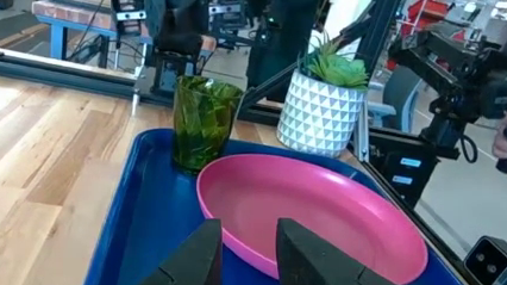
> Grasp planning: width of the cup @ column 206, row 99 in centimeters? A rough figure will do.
7 cm
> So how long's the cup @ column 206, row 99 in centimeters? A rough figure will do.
13 cm
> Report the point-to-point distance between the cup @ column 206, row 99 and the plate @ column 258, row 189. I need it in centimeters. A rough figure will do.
13 cm
